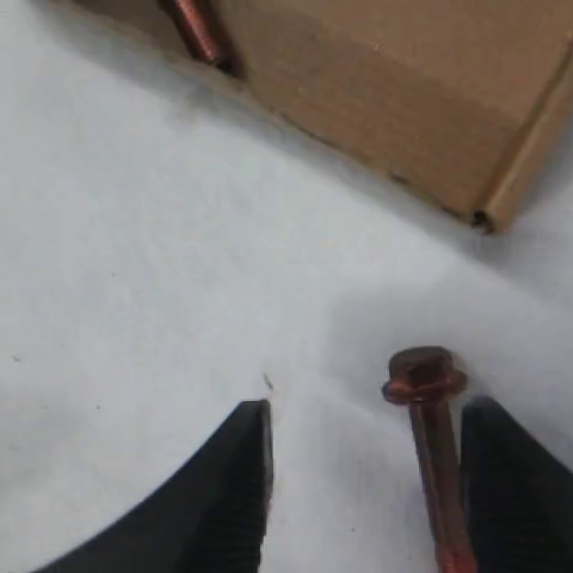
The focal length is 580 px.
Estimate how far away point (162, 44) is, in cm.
14.8
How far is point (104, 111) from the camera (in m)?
0.16
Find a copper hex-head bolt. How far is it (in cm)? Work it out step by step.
Position in the image: (432, 454)
Edge pixels: (423, 346), (432, 536)
Span in the image = √((432 - 423)² + (536 - 346)²) = 190 px
Real span ≈ 4.8 cm
Distance = focal length × real span / span in the image = 580 × 4.8 / 190 = 14.7 cm
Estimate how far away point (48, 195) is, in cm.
16.6
